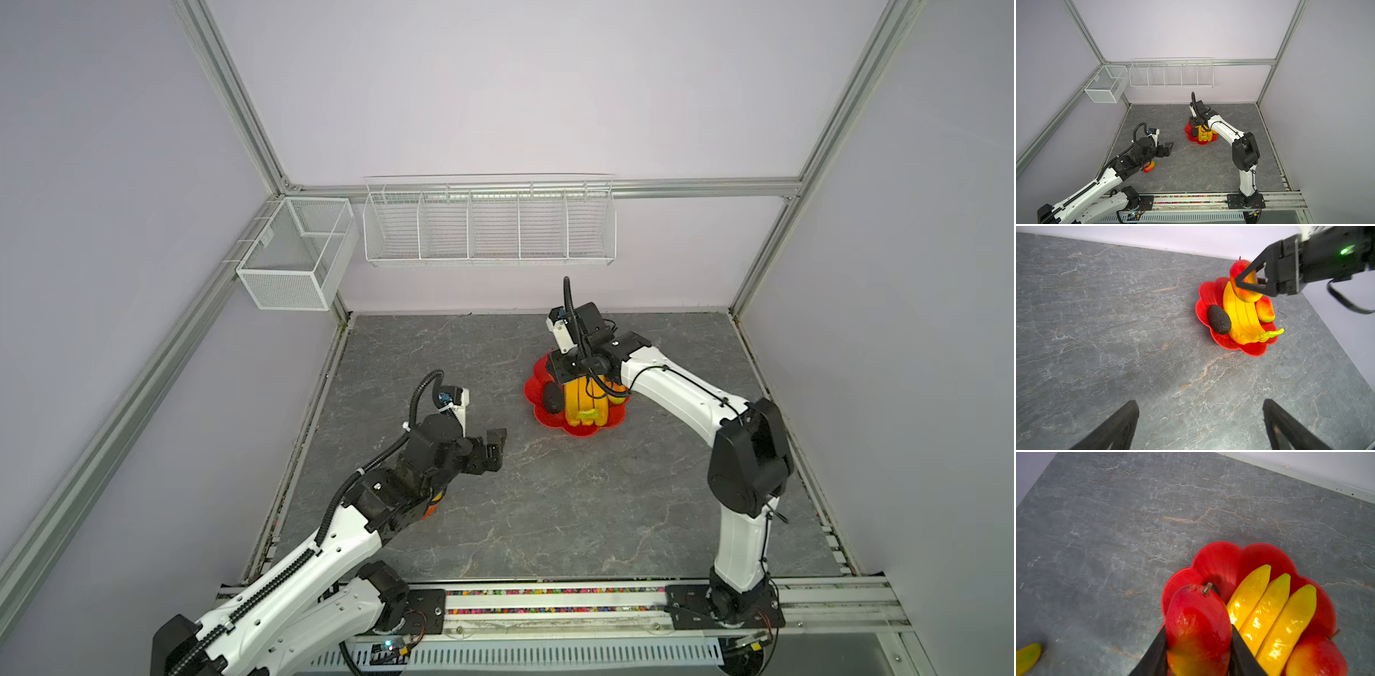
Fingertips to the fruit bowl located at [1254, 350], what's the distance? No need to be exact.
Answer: approximately 11 in
